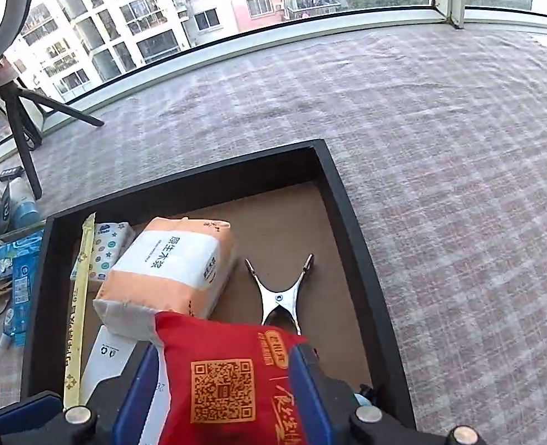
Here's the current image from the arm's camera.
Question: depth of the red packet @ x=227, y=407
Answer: 156 mm

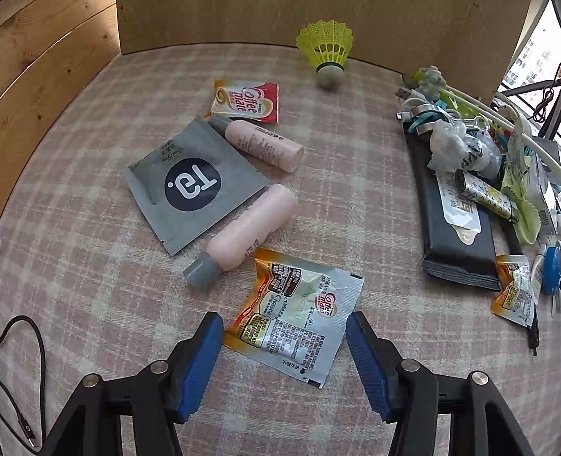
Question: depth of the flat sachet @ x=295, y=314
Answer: 123 mm

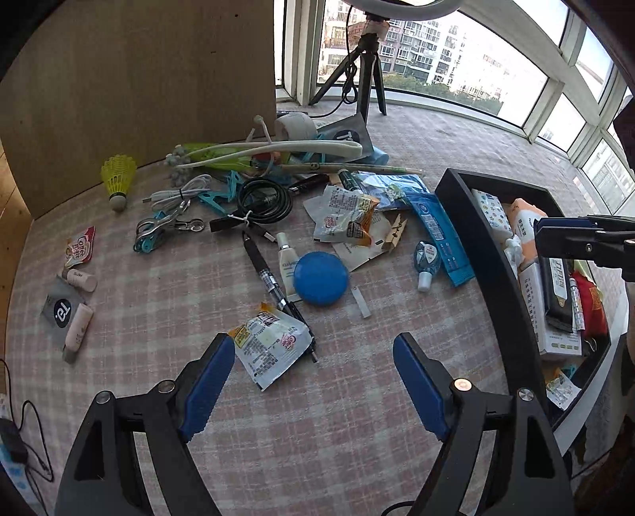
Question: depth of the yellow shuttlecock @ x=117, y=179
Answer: 237 mm

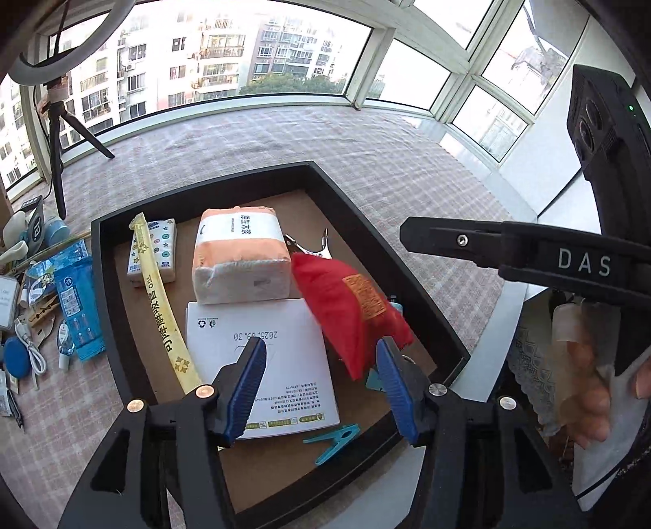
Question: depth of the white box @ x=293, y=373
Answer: 196 mm

